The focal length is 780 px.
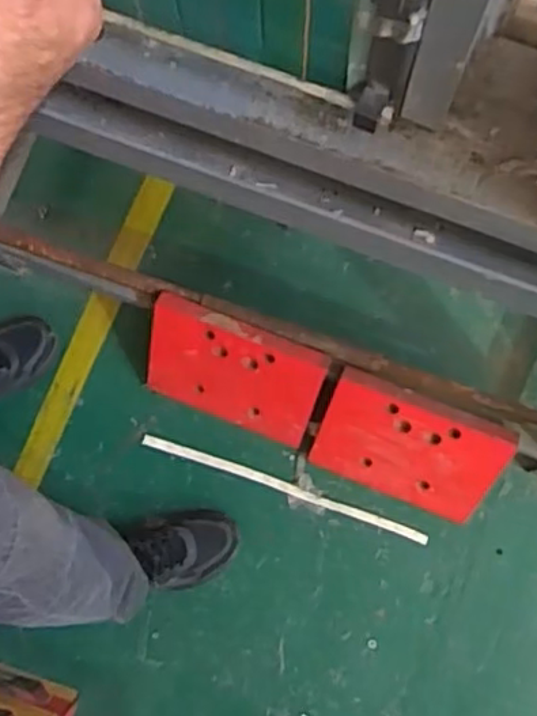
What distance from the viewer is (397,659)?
1204 millimetres

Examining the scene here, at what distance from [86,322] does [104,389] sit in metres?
0.12

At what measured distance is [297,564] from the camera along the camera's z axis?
4.094 ft

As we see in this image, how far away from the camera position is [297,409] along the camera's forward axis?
122.2 cm

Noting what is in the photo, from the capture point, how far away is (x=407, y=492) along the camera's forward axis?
1233 mm

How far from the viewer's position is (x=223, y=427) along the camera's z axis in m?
1.30

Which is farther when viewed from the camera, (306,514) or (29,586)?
(306,514)

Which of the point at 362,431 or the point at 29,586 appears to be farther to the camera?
the point at 362,431

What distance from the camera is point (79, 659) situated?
1.26 metres

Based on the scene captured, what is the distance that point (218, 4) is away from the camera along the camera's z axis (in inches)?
21.46

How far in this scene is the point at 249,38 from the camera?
556 millimetres

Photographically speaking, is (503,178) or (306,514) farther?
(306,514)

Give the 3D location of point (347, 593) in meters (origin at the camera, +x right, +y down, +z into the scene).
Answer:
(0.126, 0.376, 1.224)

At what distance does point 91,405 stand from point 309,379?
40.1 cm

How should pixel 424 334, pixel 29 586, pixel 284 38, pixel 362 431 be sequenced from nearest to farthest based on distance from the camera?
pixel 284 38 < pixel 29 586 < pixel 362 431 < pixel 424 334

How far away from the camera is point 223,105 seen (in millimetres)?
580

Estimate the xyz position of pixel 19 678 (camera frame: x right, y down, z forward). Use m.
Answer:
(-0.397, 0.512, 1.205)

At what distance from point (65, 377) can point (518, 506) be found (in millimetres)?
781

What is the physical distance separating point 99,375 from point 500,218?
896 mm

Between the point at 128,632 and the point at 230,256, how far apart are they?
667 millimetres

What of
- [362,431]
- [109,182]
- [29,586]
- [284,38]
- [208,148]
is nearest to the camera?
[284,38]

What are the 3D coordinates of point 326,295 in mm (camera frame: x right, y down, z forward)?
(101, -106, 1370)

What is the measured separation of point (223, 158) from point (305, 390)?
576 millimetres
